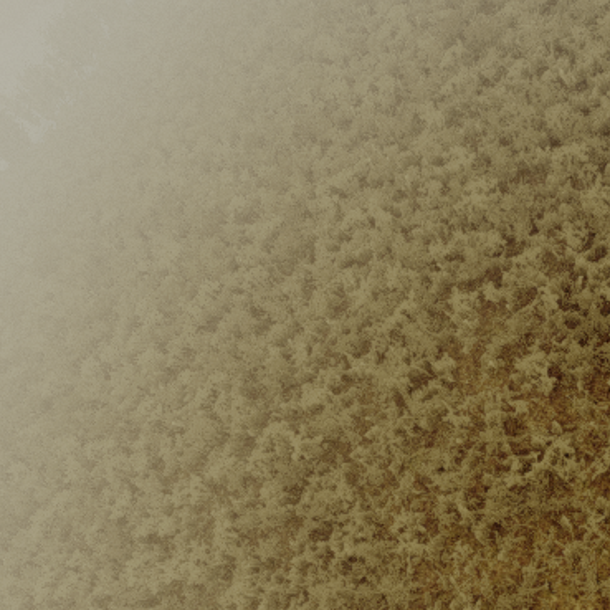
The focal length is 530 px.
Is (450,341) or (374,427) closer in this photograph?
(374,427)

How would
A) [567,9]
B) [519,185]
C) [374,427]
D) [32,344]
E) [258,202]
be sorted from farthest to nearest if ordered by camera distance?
1. [32,344]
2. [258,202]
3. [567,9]
4. [519,185]
5. [374,427]

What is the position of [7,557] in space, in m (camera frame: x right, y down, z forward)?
(-6.00, 5.24, 11.11)

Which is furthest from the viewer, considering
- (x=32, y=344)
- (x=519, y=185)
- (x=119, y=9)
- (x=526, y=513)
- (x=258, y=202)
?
(x=119, y=9)

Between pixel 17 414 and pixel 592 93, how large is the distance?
47.4ft

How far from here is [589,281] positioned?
24.3ft

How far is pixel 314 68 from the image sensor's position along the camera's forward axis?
14.8m

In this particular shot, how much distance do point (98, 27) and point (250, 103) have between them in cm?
1707

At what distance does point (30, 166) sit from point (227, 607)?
2045cm

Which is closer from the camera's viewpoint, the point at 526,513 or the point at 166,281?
the point at 526,513

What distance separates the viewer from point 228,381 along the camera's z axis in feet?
34.7

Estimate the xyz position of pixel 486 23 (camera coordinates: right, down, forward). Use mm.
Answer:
(3965, -5895, 11724)

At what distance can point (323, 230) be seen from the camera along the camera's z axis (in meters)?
11.3

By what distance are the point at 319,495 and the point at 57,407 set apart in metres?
8.78

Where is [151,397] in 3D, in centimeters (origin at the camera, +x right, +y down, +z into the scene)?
(-323, 208, 1180)

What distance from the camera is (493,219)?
29.4 ft

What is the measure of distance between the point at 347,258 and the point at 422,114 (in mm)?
3358

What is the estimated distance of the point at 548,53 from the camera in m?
10.7

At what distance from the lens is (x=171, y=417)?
35.7 ft

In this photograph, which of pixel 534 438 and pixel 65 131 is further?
pixel 65 131

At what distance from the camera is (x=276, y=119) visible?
48.3 feet

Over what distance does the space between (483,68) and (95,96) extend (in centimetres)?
1799

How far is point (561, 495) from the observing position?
6210mm
